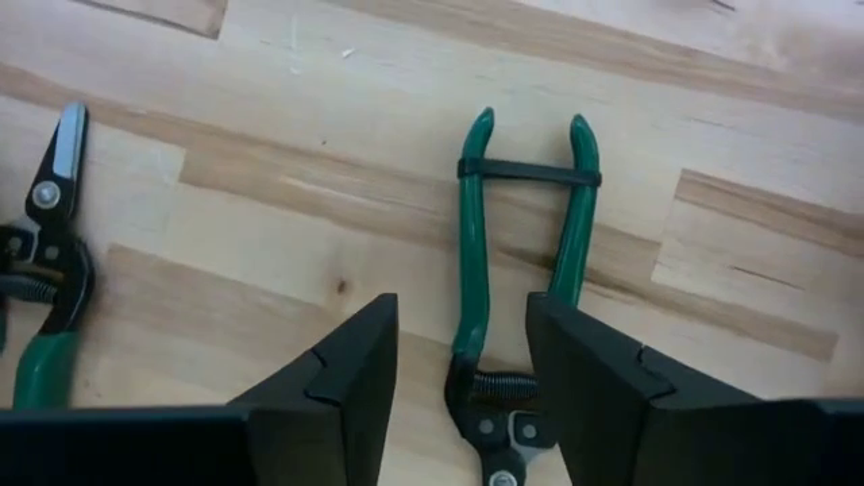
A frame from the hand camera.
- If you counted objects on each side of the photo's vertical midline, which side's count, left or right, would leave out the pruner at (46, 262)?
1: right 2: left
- 1
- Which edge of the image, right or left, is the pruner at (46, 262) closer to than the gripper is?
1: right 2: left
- 2
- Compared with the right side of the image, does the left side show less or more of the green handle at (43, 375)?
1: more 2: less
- 1
